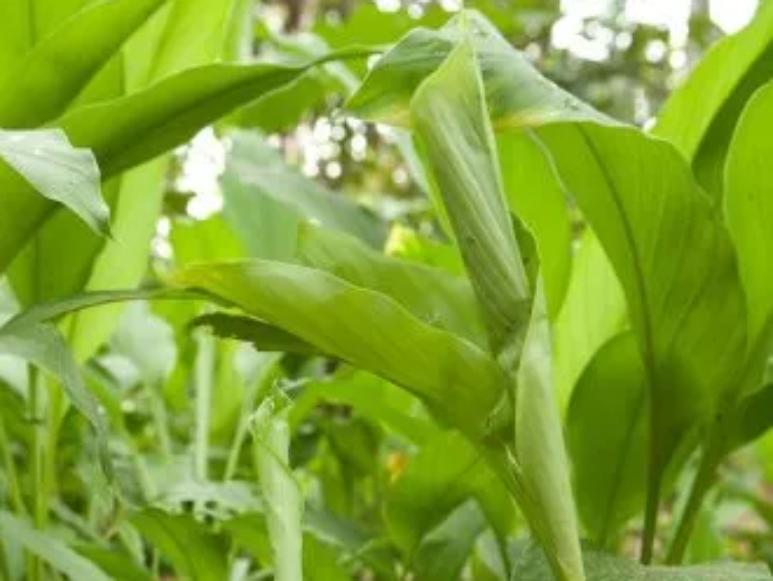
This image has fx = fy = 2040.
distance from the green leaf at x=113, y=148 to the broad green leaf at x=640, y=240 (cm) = 23.9
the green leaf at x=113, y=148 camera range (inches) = 35.6
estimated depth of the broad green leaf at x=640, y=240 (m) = 0.911
